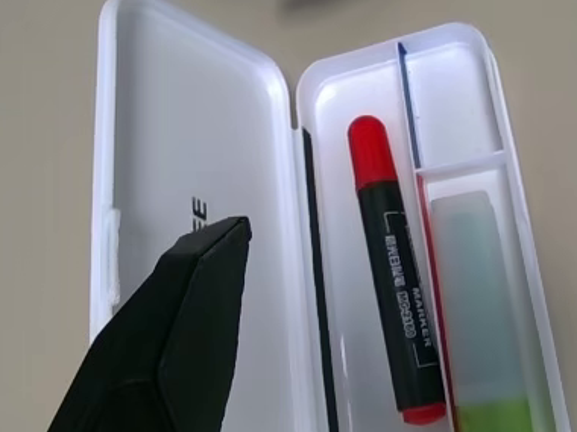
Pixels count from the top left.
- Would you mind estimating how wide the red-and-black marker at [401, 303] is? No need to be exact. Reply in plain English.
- Somewhere near 16 millimetres.
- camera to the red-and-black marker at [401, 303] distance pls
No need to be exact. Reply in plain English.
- Approximately 223 millimetres.
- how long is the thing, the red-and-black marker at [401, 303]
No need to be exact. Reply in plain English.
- About 125 millimetres, I think.
